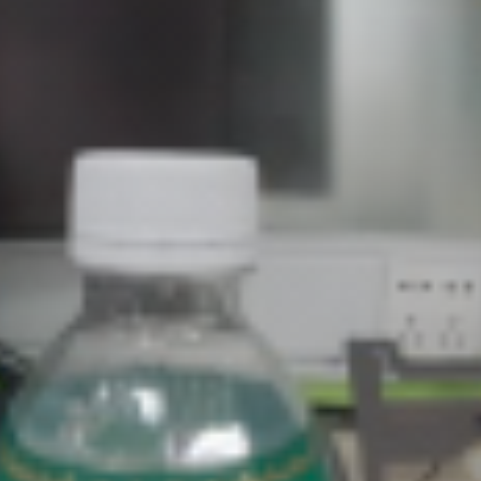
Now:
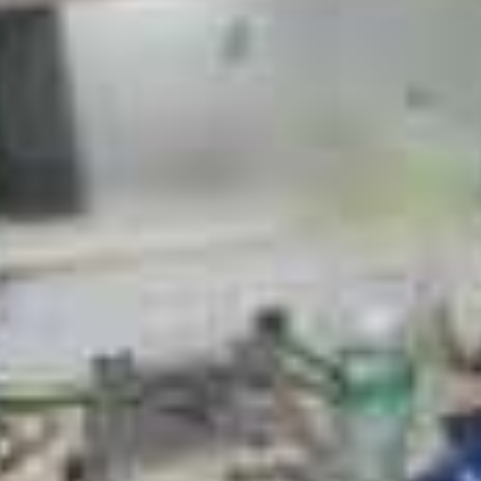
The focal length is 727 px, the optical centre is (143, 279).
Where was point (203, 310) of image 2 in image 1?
[475, 308]
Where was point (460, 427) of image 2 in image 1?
out of view
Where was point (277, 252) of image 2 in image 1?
out of view
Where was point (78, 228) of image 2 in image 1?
[332, 182]
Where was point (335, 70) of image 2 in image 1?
out of view
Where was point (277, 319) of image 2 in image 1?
out of view
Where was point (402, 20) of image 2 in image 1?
out of view
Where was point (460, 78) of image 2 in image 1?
out of view
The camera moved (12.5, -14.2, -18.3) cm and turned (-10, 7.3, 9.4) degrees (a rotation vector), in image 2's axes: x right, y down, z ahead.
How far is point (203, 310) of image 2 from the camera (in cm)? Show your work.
Match in image 1: (475, 308)
Lens distortion: too large to triangulate
Depth ≈ 74.7 cm
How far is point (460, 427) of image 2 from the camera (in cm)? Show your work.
Match in image 1: out of view, so can't triangulate
Depth ≈ 64.8 cm
